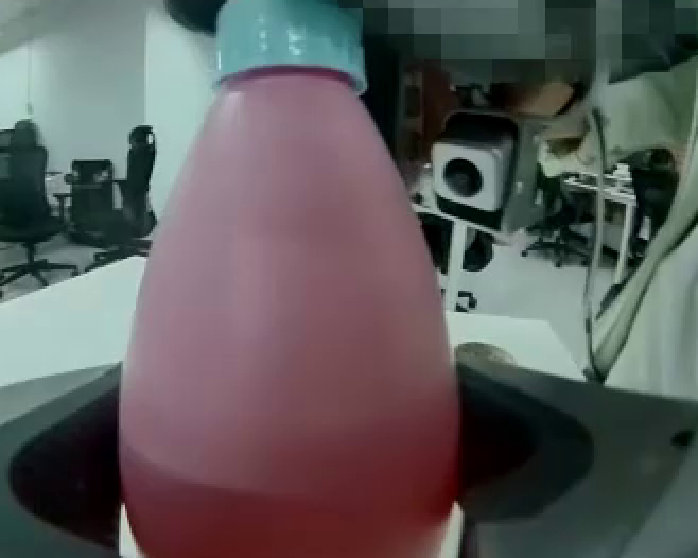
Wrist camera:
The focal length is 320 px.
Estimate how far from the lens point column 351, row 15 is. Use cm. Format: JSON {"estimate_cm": 5.8}
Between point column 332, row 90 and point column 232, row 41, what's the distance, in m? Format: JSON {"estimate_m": 0.025}
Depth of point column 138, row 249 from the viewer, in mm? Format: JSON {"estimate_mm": 2159}
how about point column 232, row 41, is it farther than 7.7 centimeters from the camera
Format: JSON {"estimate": false}
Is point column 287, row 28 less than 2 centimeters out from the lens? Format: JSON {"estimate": false}
